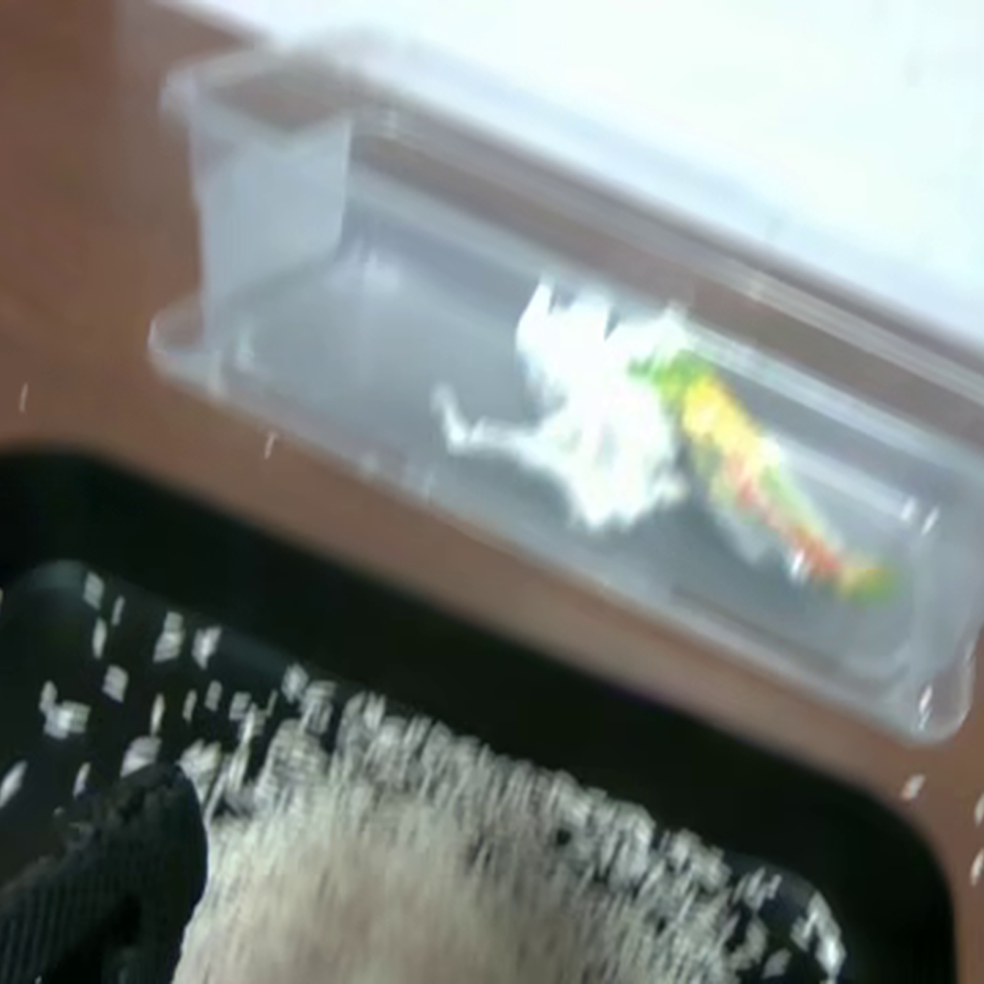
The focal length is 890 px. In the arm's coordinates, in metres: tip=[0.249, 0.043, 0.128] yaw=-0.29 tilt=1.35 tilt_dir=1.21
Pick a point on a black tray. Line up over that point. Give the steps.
Black tray: at (36, 517)
Spot straight below the gripper: below the picture
Gap right in the picture ~ -0.125 m
Gap up in the picture ~ 0.126 m
Picture right, in the arm's axes = (cos(yaw), sin(yaw)) = (cos(-0.29), sin(-0.29)) = (0.958, -0.286)
Picture up, in the arm's axes = (-sin(yaw), cos(yaw)) = (0.286, 0.958)
Move = gap right * picture right + gap up * picture up = -0.125 * (0.958, -0.286) + 0.126 * (0.286, 0.958) = (-0.084, 0.156) m
Target = tip + move = (0.249, 0.043) + (-0.084, 0.156) = (0.165, 0.199) m
Length of the move = sqrt((-0.084)**2 + 0.156**2) = 0.177 m
Lined up already (within 0.02 m)? 0.177 >= 0.02, so no
